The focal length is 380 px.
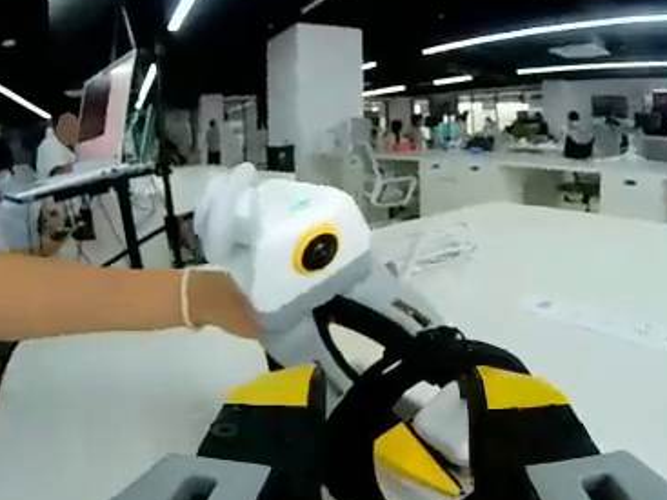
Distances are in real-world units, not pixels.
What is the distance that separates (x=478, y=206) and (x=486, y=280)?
0.56m

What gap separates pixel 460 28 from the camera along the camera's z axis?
13.570ft

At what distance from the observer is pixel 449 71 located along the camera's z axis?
4.67m

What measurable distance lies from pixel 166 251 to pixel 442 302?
179.0cm

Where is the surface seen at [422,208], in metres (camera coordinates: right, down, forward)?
(0.727, -0.340, 3.082)

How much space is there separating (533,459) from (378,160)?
11.826 ft

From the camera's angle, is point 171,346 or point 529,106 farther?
point 529,106

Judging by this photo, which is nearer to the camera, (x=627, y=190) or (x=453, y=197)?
(x=627, y=190)

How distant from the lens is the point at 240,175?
8.34 inches

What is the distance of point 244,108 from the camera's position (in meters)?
5.12

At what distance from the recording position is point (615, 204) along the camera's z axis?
1.76 metres

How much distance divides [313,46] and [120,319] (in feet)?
14.84

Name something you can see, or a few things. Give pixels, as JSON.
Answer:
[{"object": "black cable", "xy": [406, 379]}]

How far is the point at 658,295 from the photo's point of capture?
1.164ft

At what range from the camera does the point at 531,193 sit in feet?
8.67

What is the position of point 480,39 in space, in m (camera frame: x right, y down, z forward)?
(1.783, -2.640, 4.038)

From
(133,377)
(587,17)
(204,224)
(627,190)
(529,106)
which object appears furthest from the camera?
(529,106)

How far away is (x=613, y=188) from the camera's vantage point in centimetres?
174.8
